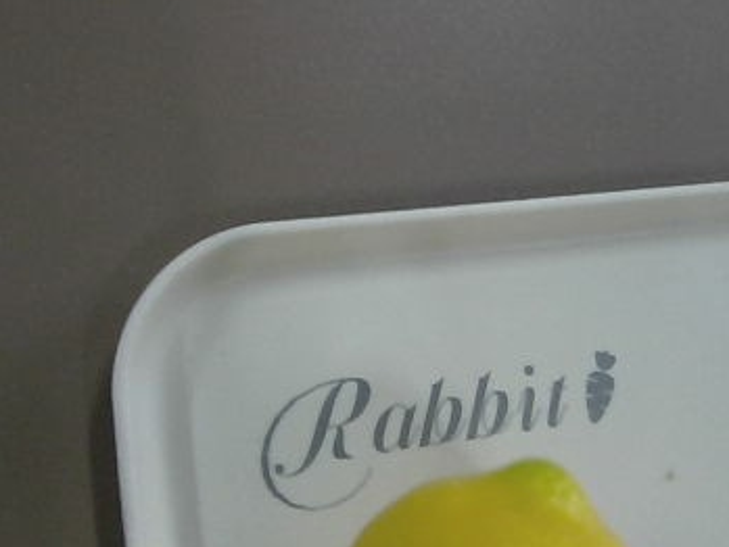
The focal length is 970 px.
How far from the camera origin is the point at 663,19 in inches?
10.13

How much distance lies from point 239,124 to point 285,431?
0.073 metres

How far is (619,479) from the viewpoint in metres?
0.233

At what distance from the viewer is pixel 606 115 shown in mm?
250

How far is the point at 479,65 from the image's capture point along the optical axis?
0.245 metres

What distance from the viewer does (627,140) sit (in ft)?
0.819

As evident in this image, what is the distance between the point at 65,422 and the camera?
0.699 ft

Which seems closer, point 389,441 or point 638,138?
point 389,441

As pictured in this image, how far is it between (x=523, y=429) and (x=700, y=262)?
2.54 inches

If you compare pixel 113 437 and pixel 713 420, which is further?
pixel 713 420

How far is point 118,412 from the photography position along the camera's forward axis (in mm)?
205

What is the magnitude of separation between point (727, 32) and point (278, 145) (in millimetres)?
129

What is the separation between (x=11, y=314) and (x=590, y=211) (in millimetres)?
136

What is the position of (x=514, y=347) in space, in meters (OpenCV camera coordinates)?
(0.036, 0.018, 0.234)

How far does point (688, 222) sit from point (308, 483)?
115mm

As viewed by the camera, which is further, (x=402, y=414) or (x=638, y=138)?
(x=638, y=138)

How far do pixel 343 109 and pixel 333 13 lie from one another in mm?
25

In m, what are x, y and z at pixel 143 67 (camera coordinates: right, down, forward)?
(-0.052, -0.049, 0.229)

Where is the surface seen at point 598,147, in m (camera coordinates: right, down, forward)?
(0.060, -0.033, 0.248)

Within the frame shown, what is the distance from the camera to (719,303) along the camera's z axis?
0.246 meters

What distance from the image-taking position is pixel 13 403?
0.212 m
